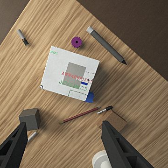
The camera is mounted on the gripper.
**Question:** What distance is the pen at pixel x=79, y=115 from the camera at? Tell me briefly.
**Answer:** About 43.7 centimeters from the camera.

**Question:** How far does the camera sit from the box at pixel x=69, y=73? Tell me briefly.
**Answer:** Its depth is about 34.1 centimeters.

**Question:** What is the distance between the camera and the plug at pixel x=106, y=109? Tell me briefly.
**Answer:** Depth: 44.4 centimeters.

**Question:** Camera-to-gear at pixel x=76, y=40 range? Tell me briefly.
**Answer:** I'd estimate 37.2 centimeters.

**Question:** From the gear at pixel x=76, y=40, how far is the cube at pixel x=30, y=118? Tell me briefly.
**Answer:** It's about 24.8 centimeters.

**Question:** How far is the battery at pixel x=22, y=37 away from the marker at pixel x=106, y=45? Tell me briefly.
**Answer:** Straight line: 22.6 centimeters.

